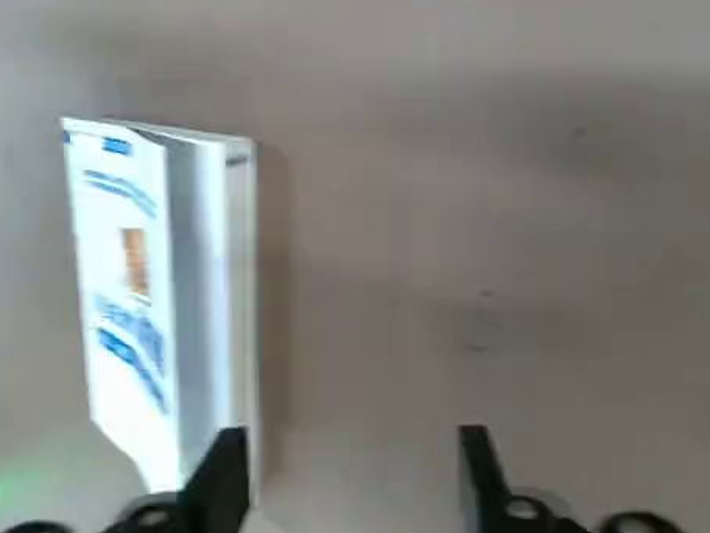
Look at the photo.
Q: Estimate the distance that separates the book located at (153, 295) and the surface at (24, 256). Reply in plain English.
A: The direct distance between the book located at (153, 295) and the surface at (24, 256) works out to 9.9 inches.
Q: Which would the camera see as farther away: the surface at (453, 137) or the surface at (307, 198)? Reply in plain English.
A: In this photo, of the surface at (453, 137) and the surface at (307, 198), the more distant one is the surface at (307, 198).
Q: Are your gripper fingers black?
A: Yes, the gripper fingers in view are black.
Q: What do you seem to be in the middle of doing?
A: I seem to be moving my open gripper near a white and blue book-like object, perhaps to pick it up.
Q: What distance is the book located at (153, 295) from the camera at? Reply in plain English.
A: From the viewpoint of this photo, the book located at (153, 295) is 14.3 inches away.
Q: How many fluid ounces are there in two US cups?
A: There are 16 US fluid ounces in two US cups.
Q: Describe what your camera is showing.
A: A white, book-like object with blue markings stands slightly open on a plain brownish-grey surface, with two black gripper fingers at the bottom of the view.
